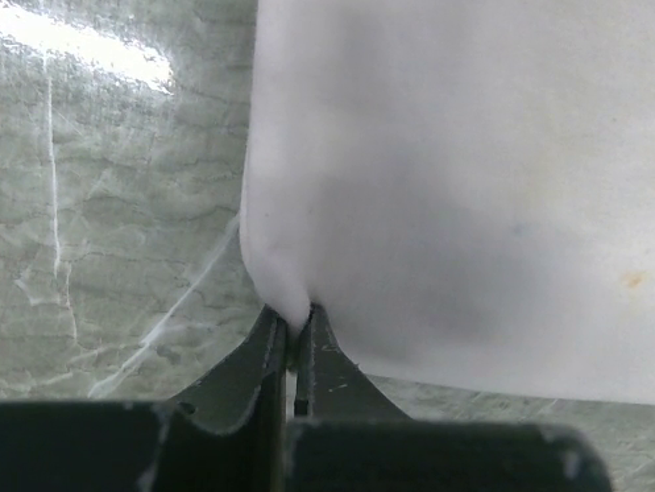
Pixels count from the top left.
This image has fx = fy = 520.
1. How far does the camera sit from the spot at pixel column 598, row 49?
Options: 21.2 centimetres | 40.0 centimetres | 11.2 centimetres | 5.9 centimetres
11.2 centimetres
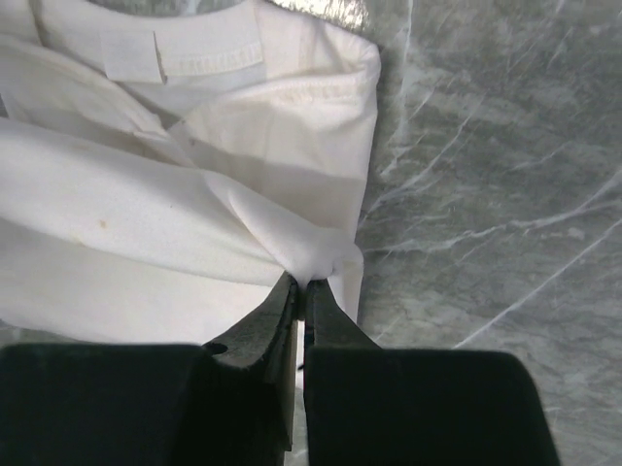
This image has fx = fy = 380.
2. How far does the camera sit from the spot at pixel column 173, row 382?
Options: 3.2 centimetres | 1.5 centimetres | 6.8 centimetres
3.2 centimetres
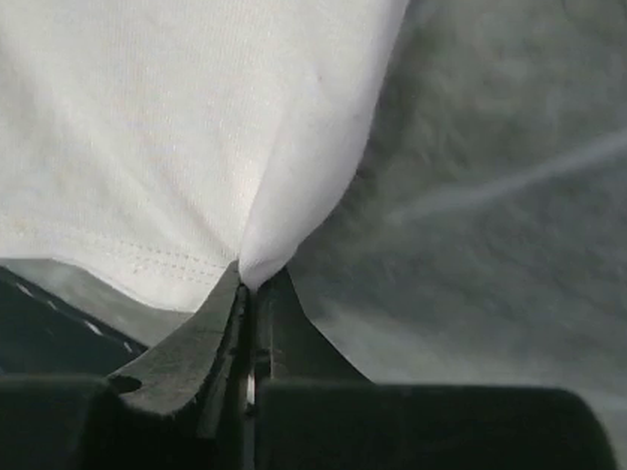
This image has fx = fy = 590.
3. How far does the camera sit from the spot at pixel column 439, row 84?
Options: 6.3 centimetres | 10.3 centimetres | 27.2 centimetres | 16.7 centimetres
10.3 centimetres
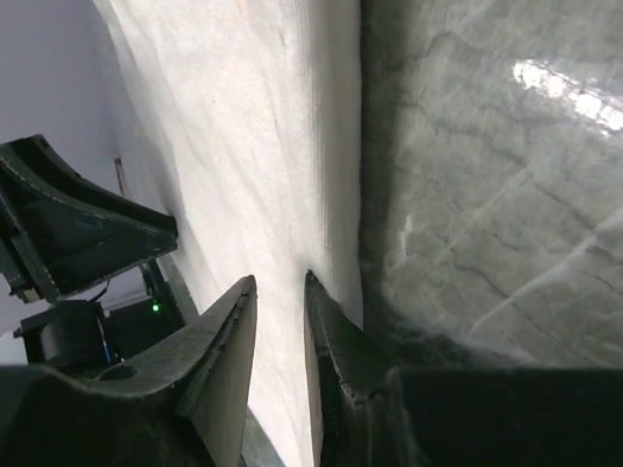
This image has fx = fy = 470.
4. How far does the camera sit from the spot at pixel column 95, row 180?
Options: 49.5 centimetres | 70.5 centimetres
70.5 centimetres
